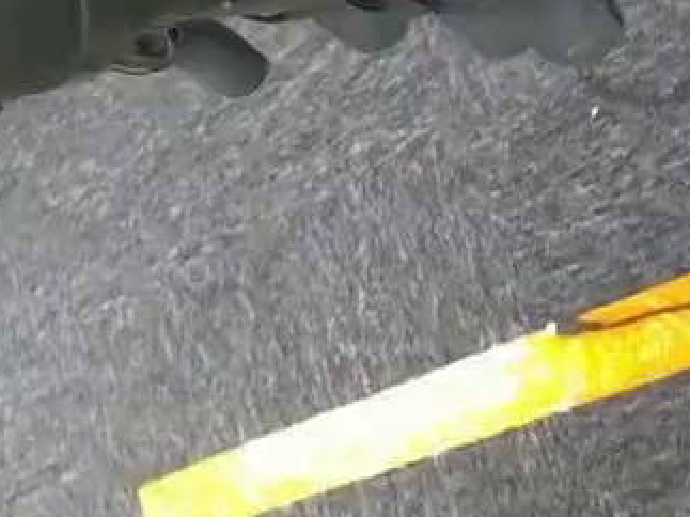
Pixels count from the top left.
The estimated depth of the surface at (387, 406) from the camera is 72.5 cm.
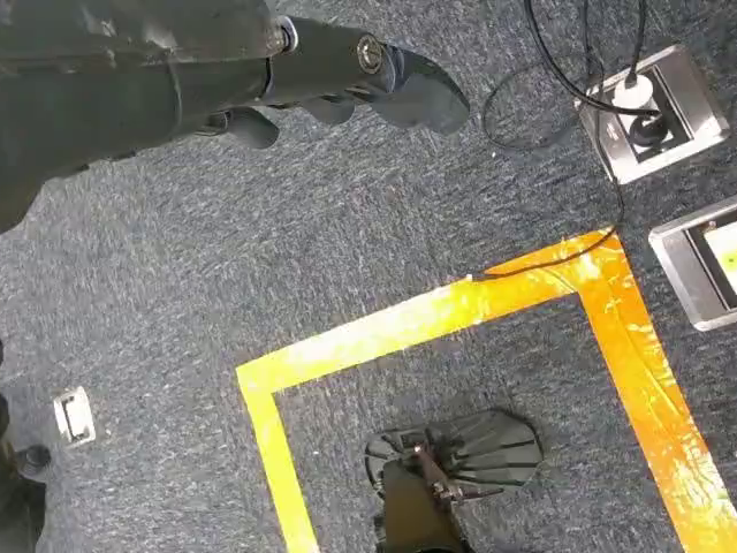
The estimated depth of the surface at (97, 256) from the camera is 99.8 cm.
